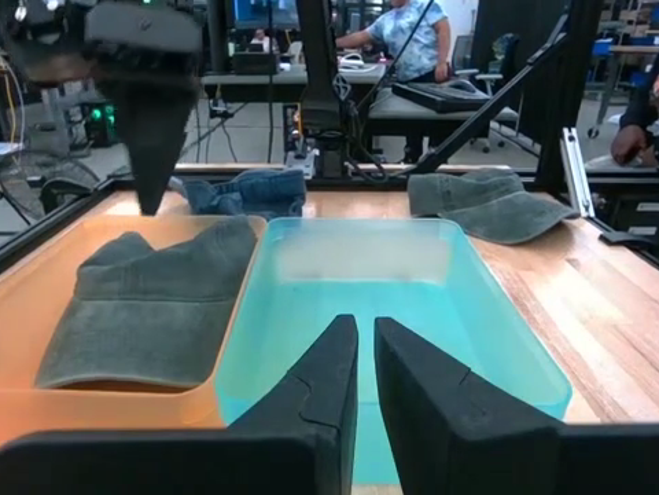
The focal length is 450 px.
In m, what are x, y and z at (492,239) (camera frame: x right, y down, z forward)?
(0.209, -0.010, 0.578)

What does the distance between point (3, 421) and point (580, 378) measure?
38.7cm

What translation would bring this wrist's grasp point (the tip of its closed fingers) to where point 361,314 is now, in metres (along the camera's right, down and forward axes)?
(0.023, 0.042, 0.308)

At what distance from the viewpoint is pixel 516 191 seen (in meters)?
0.649

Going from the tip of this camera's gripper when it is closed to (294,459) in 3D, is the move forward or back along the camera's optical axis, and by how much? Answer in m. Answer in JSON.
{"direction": "back", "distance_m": 0.074}

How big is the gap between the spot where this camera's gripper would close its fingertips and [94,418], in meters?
0.200

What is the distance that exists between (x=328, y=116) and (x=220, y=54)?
0.669 metres

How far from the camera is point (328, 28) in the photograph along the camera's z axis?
62.4 cm

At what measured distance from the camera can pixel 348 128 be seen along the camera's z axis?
748 millimetres

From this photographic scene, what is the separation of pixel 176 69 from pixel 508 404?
25.2cm

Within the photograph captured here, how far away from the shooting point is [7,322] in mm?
326

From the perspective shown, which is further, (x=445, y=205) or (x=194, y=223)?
(x=445, y=205)

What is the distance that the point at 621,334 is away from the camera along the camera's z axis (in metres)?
0.393

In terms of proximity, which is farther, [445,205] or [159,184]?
[445,205]

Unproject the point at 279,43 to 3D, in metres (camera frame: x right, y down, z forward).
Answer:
(-0.138, -0.555, 1.210)

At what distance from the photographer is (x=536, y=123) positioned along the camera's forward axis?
2.640ft

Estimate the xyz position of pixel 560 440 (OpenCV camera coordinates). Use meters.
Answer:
(0.019, 0.016, 0.036)

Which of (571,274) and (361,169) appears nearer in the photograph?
(571,274)

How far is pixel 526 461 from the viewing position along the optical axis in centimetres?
4.2

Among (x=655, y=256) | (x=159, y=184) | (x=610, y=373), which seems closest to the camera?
(x=159, y=184)

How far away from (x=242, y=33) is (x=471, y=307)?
1086 millimetres

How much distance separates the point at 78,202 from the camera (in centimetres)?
66.0

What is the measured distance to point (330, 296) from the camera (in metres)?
0.446

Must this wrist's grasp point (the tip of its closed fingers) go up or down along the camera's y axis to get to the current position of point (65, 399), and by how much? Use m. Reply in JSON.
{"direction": "down", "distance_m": 0.061}

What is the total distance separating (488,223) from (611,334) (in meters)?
0.229

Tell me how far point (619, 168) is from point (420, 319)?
66.8 centimetres

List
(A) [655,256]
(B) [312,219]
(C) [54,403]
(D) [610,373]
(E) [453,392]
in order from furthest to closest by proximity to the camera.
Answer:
(A) [655,256], (B) [312,219], (D) [610,373], (C) [54,403], (E) [453,392]
